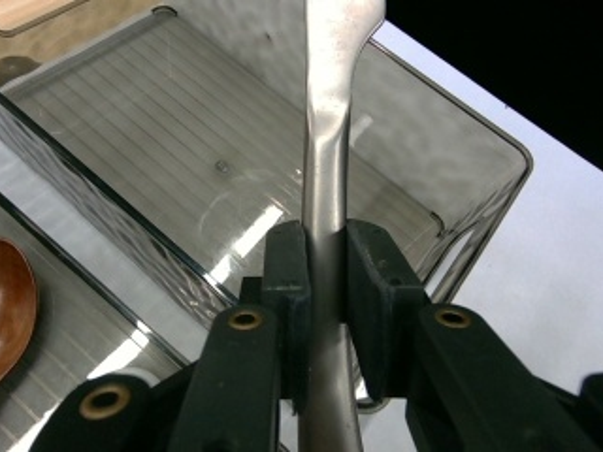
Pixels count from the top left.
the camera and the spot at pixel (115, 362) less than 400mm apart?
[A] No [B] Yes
B
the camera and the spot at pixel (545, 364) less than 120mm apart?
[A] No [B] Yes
A
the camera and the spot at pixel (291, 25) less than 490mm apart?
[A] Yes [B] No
A
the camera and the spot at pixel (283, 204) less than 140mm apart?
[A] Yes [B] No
B
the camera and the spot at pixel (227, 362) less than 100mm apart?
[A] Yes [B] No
A
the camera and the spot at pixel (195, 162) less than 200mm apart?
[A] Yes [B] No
B
